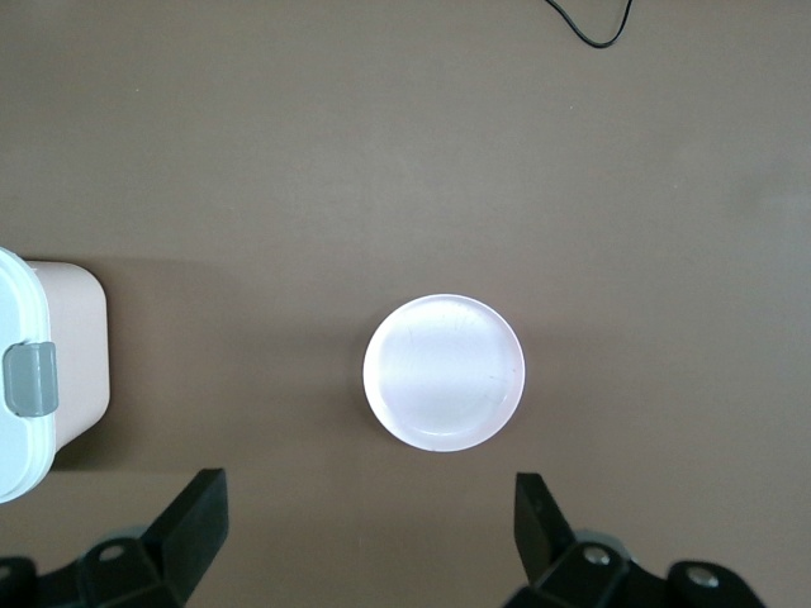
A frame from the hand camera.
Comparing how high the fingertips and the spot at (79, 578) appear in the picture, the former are higher.
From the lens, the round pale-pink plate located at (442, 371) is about 58 cm away.
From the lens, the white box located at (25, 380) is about 41 cm away.
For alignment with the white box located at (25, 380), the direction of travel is left.
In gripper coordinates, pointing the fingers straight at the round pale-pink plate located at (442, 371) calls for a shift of 5 cm right and 7 cm down.
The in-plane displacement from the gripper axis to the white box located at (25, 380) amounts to 31 cm left and 3 cm down.
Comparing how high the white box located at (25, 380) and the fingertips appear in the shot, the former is higher.
